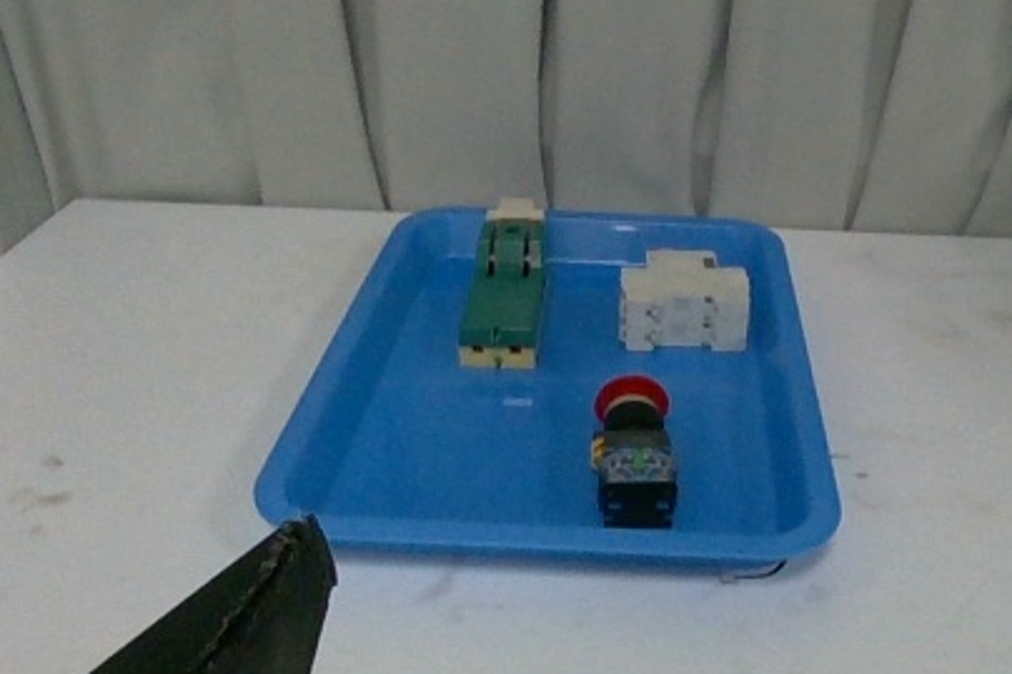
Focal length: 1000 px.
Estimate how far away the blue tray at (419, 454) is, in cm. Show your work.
Actual size ≈ 26.1 cm
Edges: (314, 373), (815, 398)
Size in pixels = sqrt((815 - 314)^2 + (398 - 373)^2) = 502 px
Distance = focal length * actual size / size in pixels = 1000 * 26.1 / 502 = 52.0 cm
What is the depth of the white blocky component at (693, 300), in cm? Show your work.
Actual size ≈ 7.6 cm
Edges: (619, 300), (747, 300)
Size in pixels = 747 - 619 = 128 px
Distance = focal length * actual size / size in pixels = 1000 * 7.6 / 128 = 59.4 cm
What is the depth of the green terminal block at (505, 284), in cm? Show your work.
Actual size ≈ 4.1 cm
Edges: (475, 281), (542, 289)
Size in pixels = sqrt((542 - 475)^2 + (289 - 281)^2) = 67 px
Distance = focal length * actual size / size in pixels = 1000 * 4.1 / 67 = 61.2 cm
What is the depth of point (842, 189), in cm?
72.8
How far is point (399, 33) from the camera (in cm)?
65.6
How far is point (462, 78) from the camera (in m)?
0.68
